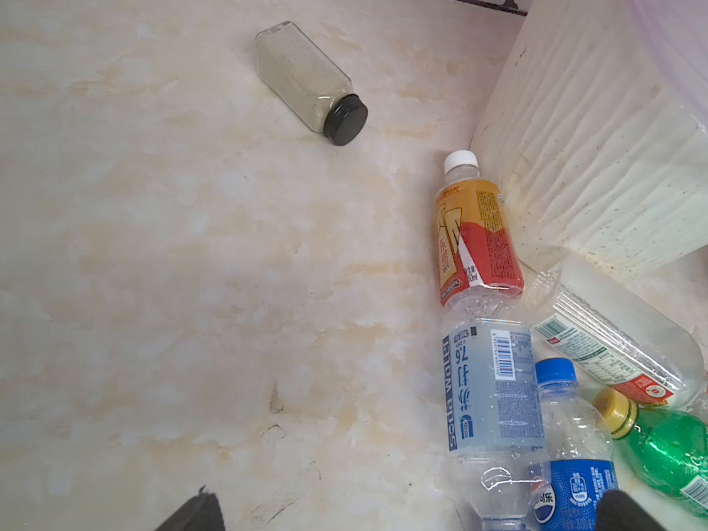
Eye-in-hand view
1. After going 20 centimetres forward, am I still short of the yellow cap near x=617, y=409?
No.
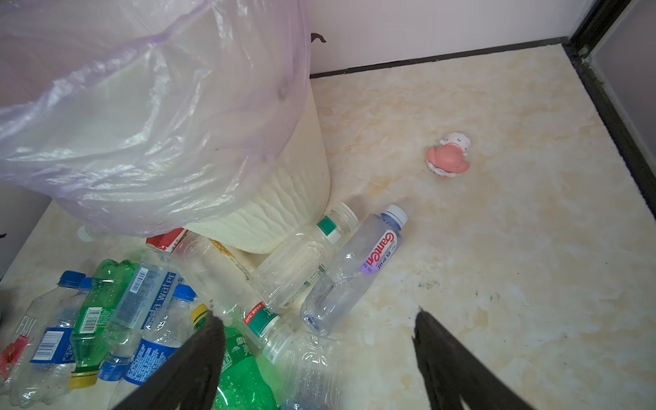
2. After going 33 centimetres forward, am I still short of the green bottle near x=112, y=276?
No.
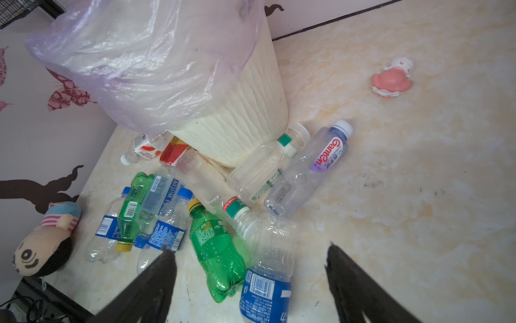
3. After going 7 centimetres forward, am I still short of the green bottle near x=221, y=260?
Yes.
